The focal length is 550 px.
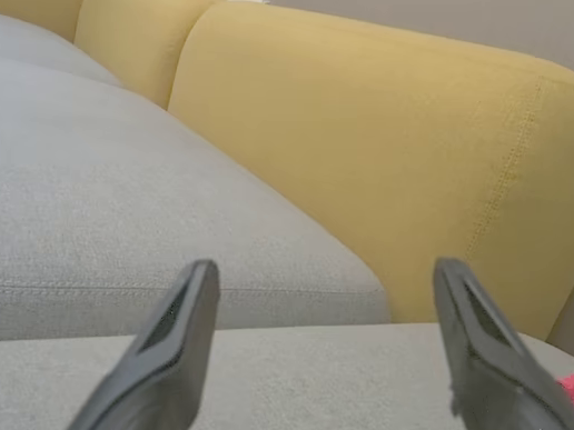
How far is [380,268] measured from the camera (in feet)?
2.533

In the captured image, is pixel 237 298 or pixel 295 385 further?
pixel 237 298

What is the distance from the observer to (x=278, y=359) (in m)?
0.364

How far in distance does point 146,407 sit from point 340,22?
3.430 feet

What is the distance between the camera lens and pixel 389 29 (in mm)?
936

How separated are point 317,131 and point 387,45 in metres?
0.184

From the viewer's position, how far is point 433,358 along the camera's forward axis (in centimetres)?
43.9

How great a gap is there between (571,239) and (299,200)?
0.437 m

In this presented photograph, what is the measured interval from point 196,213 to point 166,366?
1.828ft

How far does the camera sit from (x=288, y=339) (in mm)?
407

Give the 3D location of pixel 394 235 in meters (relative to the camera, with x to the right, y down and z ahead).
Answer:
(0.152, 0.028, 0.763)

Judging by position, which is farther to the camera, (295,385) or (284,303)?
(284,303)

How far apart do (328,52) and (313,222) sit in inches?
13.22

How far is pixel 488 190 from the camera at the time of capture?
67.1 cm

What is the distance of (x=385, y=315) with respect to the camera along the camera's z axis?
0.699 meters

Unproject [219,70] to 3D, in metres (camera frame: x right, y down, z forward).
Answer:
(-0.158, -0.342, 1.307)

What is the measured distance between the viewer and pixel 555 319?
34.41 inches

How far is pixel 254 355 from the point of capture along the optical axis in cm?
36.1

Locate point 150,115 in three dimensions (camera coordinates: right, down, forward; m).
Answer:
(-0.279, -0.206, 1.145)

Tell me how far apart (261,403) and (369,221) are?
0.529 m

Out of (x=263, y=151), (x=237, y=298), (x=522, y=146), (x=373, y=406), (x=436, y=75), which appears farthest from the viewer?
(x=263, y=151)

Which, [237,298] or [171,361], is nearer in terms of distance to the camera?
[171,361]

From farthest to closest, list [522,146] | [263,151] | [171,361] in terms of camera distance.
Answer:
[263,151]
[522,146]
[171,361]
